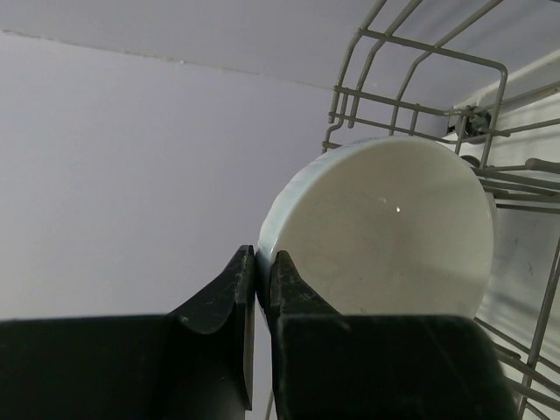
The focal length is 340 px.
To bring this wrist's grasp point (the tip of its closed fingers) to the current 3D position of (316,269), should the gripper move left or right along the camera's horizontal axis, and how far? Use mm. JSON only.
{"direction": "right", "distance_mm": 23}

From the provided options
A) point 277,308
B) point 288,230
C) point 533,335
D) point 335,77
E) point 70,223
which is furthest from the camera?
point 70,223

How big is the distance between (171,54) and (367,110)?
260 mm

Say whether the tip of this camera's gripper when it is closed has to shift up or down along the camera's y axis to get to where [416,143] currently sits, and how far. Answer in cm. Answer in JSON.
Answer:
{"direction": "up", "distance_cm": 4.5}

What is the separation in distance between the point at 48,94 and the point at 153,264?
257 millimetres

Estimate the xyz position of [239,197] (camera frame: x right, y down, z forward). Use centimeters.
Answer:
(-5.7, -2.3, 45.3)

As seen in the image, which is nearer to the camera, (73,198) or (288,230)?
(288,230)

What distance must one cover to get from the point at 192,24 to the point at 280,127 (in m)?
0.161

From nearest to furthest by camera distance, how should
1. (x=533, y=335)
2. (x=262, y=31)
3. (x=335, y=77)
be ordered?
(x=533, y=335) < (x=262, y=31) < (x=335, y=77)

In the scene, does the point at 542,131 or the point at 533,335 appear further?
the point at 542,131

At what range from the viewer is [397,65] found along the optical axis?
0.310 metres

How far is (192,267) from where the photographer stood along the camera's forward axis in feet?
1.486

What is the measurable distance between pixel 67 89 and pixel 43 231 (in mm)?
187

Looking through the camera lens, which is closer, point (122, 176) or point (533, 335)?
point (533, 335)

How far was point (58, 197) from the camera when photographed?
44.2 centimetres

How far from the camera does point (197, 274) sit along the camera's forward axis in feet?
1.488

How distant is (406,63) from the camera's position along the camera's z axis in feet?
0.994

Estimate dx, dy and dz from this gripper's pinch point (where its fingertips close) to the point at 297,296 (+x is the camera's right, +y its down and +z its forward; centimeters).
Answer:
(1.0, 0.5, -6.1)

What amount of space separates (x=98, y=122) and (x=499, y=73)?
448 millimetres

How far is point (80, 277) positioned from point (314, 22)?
41.4cm

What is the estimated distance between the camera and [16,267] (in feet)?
1.453

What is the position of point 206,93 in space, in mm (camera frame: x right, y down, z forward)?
(-100, -159, 446)

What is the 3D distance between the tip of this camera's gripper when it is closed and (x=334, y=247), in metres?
0.040

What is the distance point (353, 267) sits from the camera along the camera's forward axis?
18.0cm

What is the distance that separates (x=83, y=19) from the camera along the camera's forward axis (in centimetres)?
37.3

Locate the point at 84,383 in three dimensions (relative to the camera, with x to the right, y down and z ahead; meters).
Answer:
(-0.018, 0.015, 0.030)

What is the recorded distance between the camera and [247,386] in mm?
82
